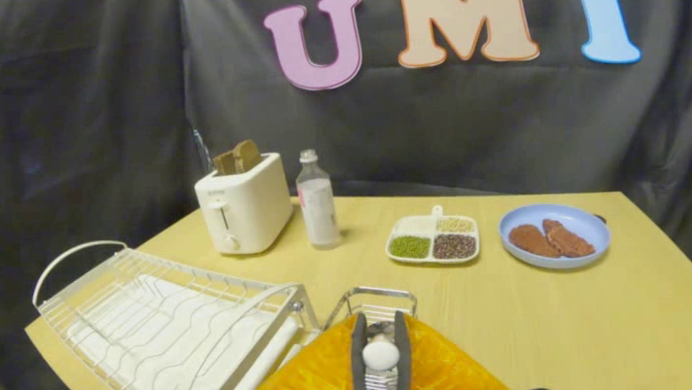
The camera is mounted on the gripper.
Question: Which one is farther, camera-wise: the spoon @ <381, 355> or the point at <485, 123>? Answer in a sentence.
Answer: That's the point at <485, 123>.

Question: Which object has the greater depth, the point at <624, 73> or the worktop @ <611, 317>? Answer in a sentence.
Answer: I think the point at <624, 73>.

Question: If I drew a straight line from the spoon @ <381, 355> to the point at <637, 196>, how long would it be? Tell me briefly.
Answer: ~85.6 centimetres

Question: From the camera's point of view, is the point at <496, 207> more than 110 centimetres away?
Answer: No.

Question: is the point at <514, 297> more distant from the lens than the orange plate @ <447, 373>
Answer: Yes.

